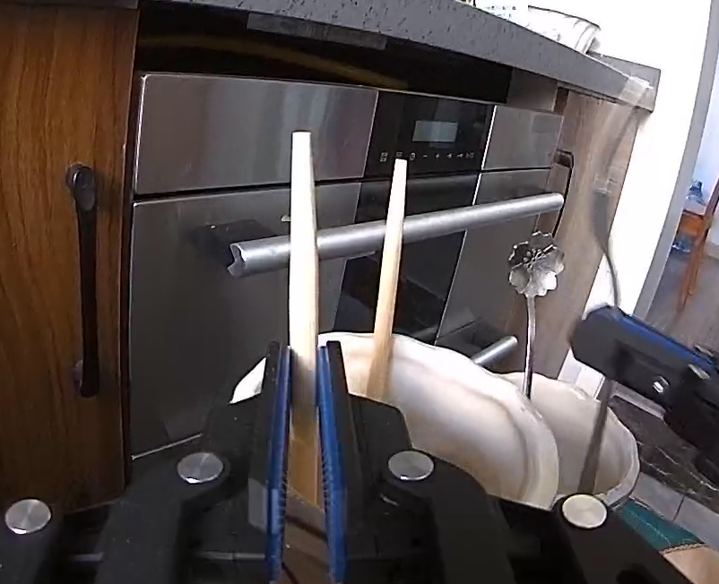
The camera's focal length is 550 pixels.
### How far is the spot at pixel (x=407, y=94) away from the spot at pixel (x=225, y=553)? [centimeters] Return JSON.
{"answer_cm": 43.1}

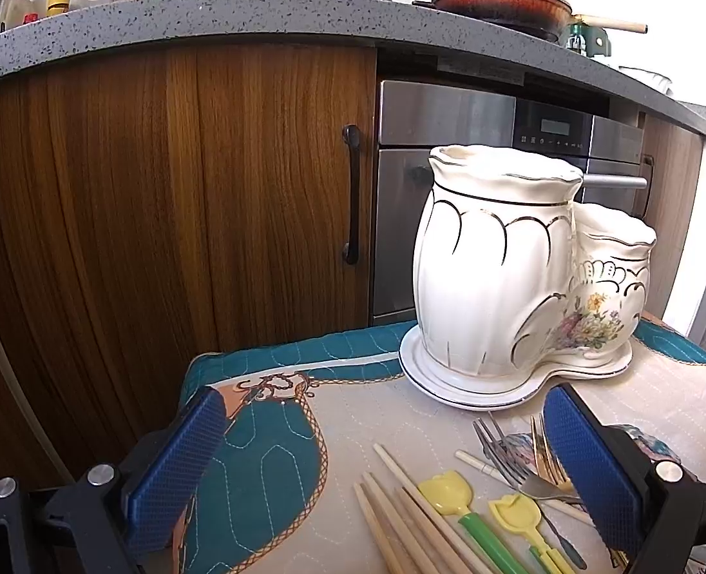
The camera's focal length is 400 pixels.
### How far is the spot at pixel (x=306, y=299) away from the spot at pixel (x=647, y=438)? [centimeters] Return JSON.
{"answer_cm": 36.7}

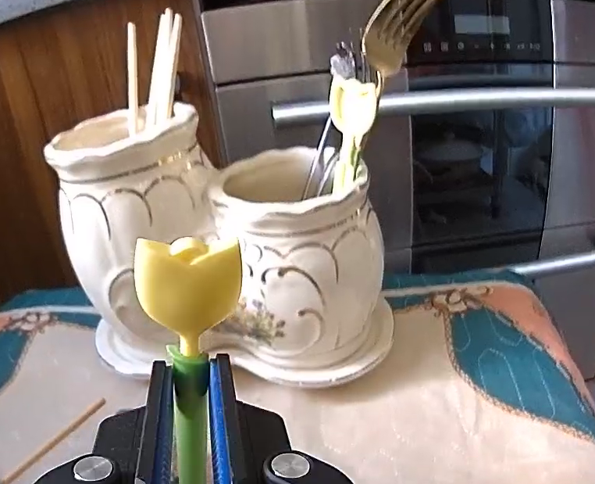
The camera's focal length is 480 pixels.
### How far is the spot at pixel (x=267, y=18) away from the spot at pixel (x=438, y=369)? [centimeters] Return JSON.
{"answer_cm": 34.7}

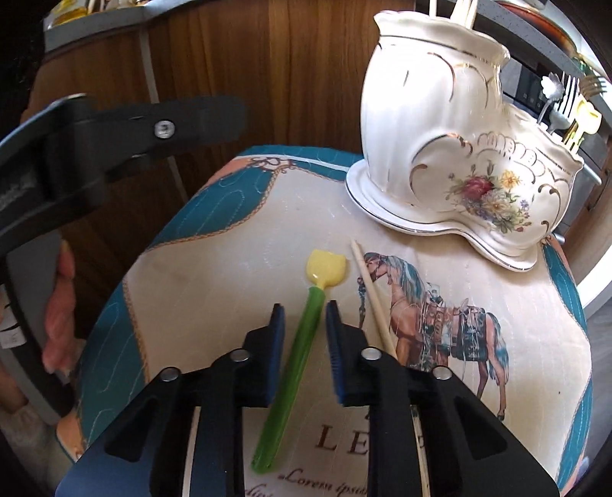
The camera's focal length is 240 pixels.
### How far is the spot at pixel (x=433, y=74) away from the spot at pixel (x=166, y=377)? [centimeters] Return JSON.
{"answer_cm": 16.6}

